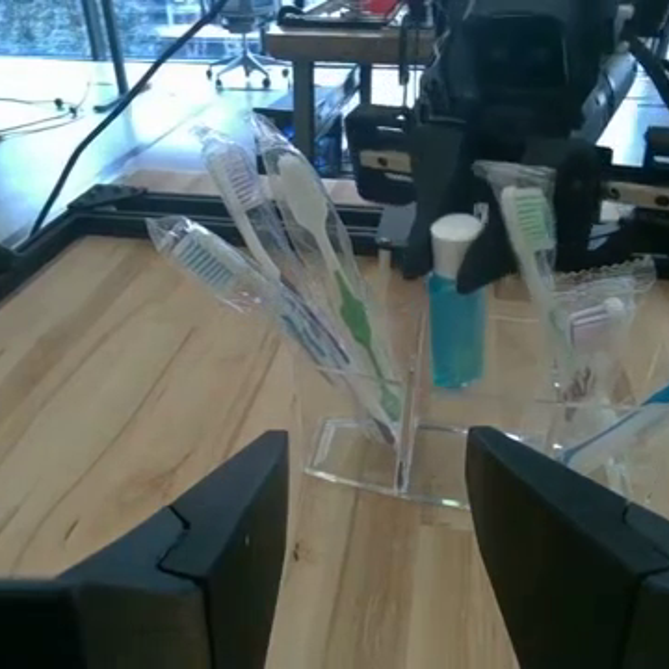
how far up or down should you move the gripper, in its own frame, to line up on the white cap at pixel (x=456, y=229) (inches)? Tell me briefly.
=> Just 0.5 in up.
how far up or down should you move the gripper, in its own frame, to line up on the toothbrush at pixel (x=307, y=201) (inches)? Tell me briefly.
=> Just 1.0 in up.
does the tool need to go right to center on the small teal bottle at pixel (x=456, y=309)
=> Yes
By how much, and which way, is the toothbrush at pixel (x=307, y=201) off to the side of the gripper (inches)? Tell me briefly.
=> About 0.7 in to the left.
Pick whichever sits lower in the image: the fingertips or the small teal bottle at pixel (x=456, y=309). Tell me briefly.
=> The fingertips are lower in the image.
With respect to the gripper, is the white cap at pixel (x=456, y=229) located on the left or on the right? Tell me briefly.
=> Right for the white cap at pixel (x=456, y=229).
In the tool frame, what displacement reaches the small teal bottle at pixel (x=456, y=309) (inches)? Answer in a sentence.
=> It's 1.9 in to the right, 1.1 in down and 6.8 in forward in the gripper's frame.
